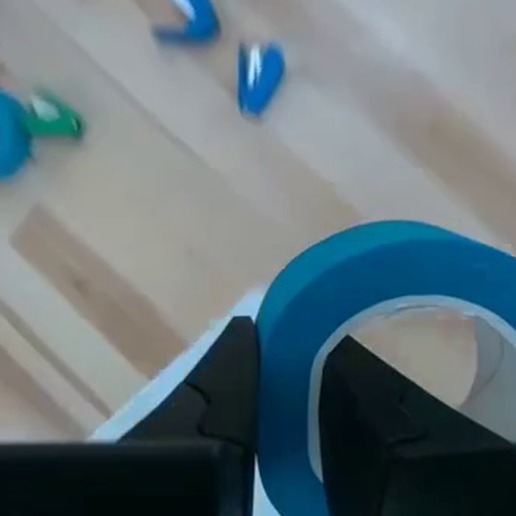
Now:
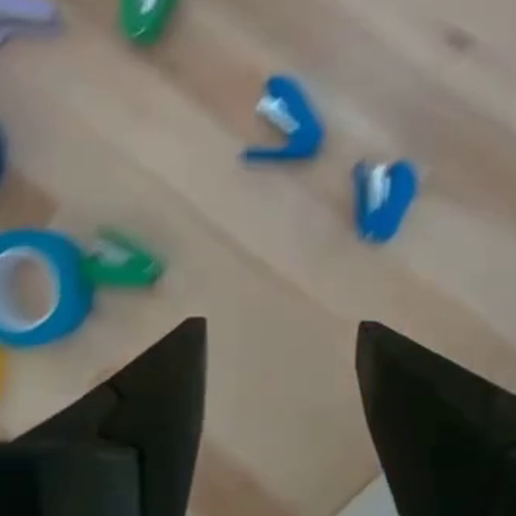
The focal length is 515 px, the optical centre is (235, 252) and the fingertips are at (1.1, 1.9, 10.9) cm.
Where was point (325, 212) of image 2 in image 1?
[216, 87]
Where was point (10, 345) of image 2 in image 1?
out of view
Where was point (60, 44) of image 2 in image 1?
out of view
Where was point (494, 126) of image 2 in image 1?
[351, 22]
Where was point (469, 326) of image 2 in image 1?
[319, 188]
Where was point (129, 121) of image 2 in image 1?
out of view
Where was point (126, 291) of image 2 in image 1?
[55, 142]
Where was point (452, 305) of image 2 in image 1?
[307, 170]
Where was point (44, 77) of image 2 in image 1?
out of view
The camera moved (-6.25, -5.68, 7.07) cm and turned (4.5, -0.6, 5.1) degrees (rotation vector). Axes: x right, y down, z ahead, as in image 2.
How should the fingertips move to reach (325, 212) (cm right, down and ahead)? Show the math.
Same point in image 1: (216, 87)
Lens distortion: small
With the camera's turn undone = (216, 87) rotated by (-4.5, 0.6, -5.1) degrees = (209, 133)
Parallax in x = 209 − 325 = -116 px
Pixels from centre = 209 − 235 = -26 px
Depth = (focal length × move right − pixels from centre × move ahead) / parallax = (515 × (-6.25) − (-26) × 7.07) / (-116) = (-3218.75 − (-183.82)) / (-116) = -3034.93 / (-116) = 26.2 cm
Right of the camera = (x − centre x) × depth / focal length = (325 − 235) × 26.2 / 515 = 4.6 cm
Down from the camera = (y − centre y) × depth / focal length = (212 − 252) × 26.2 / 515 = -2.0 cm
From the fingertips = (right, down, depth) − fingertips = (4.6, -2.0, 26.2) − (1.1, 1.9, 10.9) = (3.5, -3.9, 15.3) cm
Between the fingers? no
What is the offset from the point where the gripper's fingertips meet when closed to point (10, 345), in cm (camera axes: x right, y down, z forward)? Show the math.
Same point in image 1: out of view, so can't triangulate
Estimated depth ≈ 26.5 cm
Right of the camera = (x − centre x) × depth / focal length = (10 − 235) × 26.5 / 515 = -11.6 cm
Down from the camera = (y − centre y) × depth / focal length = (345 − 252) × 26.5 / 515 = 4.8 cm
From the fingertips = (right, down, depth) − fingertips = (-11.6, 4.8, 26.5) − (1.1, 1.9, 10.9) = (-12.7, 2.9, 15.6) cm
Between the fingers? no
